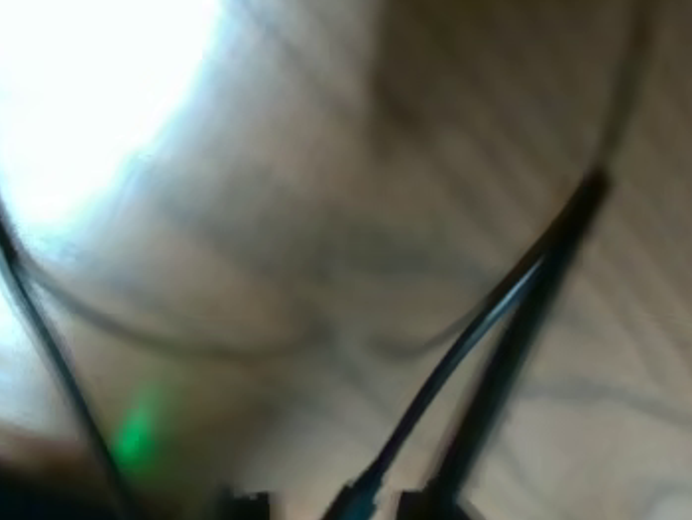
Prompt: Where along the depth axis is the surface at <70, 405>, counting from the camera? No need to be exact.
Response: 20 centimeters

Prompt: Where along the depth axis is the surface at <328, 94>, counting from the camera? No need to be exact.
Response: 12 centimeters

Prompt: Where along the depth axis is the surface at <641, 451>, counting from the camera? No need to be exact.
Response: 23 centimeters

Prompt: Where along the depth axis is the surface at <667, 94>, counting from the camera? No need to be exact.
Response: 12 centimeters

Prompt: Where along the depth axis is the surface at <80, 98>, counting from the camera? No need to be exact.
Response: 12 centimeters

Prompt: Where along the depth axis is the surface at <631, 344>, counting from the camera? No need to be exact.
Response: 18 centimeters

